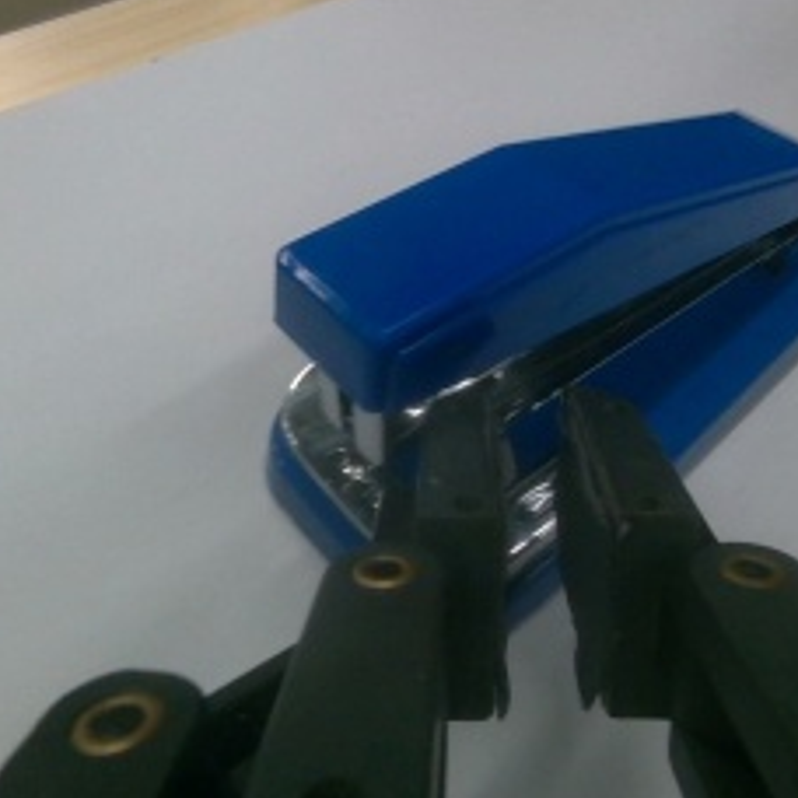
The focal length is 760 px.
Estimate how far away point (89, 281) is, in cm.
17.3
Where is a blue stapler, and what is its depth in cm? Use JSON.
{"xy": [628, 260], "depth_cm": 10.6}
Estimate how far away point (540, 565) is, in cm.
10.0
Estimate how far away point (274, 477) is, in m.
0.134
